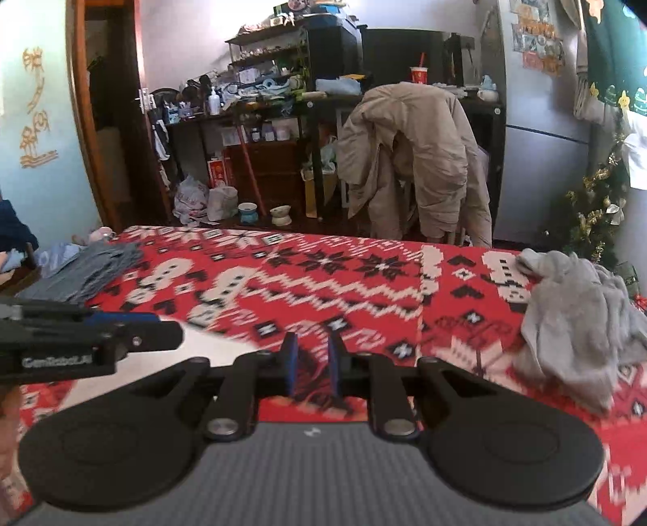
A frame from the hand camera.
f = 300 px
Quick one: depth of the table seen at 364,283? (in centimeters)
37.0 centimeters
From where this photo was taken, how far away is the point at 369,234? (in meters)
1.248 meters
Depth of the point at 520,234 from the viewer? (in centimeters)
126.4 centimeters
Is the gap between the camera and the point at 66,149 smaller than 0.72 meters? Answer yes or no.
no
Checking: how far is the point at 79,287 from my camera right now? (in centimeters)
36.1 centimeters
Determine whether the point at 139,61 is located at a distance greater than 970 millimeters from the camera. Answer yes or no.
yes
